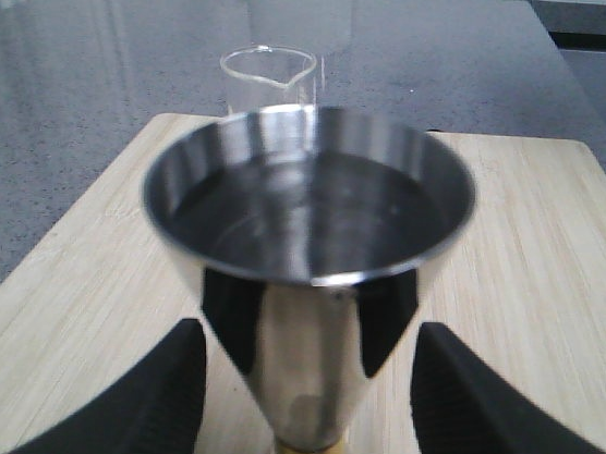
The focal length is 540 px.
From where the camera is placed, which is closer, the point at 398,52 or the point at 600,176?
the point at 600,176

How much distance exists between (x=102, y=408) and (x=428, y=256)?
5.1 centimetres

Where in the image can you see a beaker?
[269, 75]

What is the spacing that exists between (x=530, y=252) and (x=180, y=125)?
0.741ft

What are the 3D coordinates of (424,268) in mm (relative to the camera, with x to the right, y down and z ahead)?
(15, 5, 65)

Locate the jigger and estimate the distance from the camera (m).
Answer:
(306, 249), 0.091 m

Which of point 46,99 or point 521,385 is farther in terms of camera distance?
point 46,99

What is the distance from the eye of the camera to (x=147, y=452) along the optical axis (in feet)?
0.26

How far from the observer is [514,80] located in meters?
0.47

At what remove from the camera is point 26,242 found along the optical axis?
0.28m

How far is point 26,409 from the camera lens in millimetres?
181

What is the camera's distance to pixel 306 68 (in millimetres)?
280

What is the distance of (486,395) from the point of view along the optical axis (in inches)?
3.35

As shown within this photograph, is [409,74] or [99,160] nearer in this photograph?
[99,160]

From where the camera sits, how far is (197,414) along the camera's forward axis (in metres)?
0.11

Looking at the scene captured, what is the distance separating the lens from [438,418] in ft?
0.33

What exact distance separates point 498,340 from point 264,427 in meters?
0.09

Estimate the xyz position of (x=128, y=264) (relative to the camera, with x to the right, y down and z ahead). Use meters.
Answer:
(-0.077, 0.016, 0.240)

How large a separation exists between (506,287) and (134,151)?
221mm
